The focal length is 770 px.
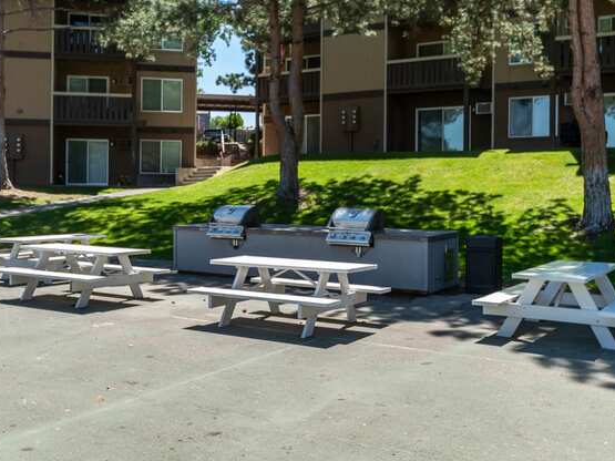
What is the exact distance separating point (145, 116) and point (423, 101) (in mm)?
13078

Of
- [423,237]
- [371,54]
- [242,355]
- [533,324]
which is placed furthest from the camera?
[371,54]

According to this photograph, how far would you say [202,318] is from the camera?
32.4 ft

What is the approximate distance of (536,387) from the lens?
21.6 ft

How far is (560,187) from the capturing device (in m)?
18.7

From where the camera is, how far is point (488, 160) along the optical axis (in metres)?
23.2

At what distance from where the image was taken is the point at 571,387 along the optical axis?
6601 millimetres

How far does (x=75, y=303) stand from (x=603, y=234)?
387 inches

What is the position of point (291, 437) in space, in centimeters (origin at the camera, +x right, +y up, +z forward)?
(-11, -141, 525)

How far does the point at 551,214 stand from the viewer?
1668 cm

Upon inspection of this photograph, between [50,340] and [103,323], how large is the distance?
1147 millimetres

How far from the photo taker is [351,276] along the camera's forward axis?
1323 cm

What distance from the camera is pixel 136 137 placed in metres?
34.6

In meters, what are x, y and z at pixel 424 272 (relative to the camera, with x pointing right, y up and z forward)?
(1.80, -0.64, 11.74)

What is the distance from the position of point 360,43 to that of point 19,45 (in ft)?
48.5

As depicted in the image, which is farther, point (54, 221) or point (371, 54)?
point (371, 54)

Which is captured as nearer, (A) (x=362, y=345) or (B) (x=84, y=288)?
(A) (x=362, y=345)

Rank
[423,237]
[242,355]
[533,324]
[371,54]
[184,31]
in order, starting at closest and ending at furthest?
1. [242,355]
2. [533,324]
3. [423,237]
4. [184,31]
5. [371,54]

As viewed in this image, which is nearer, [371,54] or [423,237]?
[423,237]

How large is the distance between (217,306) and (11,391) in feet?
12.4

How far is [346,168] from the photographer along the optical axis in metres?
24.6

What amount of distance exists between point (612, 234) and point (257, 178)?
42.7ft

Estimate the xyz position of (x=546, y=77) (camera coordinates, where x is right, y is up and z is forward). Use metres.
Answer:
(7.75, 4.97, 24.84)
